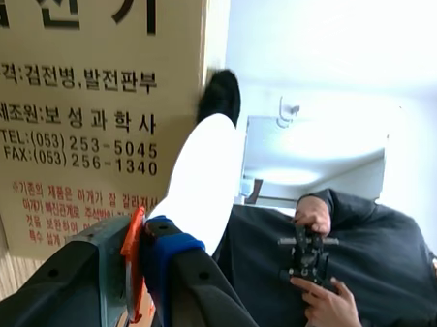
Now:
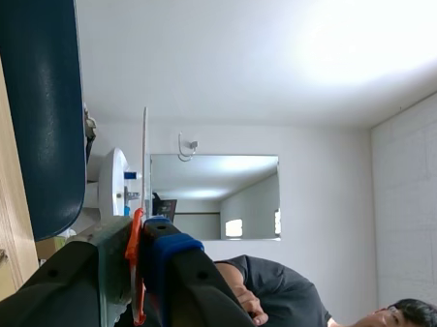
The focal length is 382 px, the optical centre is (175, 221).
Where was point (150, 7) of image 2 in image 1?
out of view
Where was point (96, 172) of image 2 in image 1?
hidden
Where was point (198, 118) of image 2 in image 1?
[301, 90]
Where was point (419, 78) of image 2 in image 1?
out of view
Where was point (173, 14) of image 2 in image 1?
out of view
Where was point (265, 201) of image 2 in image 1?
[363, 188]
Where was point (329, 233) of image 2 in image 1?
[434, 228]
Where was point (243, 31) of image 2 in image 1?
out of view
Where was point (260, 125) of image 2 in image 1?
[368, 103]
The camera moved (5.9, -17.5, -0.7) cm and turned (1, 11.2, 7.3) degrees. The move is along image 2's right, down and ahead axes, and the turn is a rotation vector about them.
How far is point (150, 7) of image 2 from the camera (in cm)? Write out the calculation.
In image 1: out of view, so can't triangulate
Depth by eye ≈ 147.2 cm
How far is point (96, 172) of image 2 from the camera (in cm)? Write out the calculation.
In image 1: hidden, so can't triangulate
Depth by eye ≈ 263.3 cm
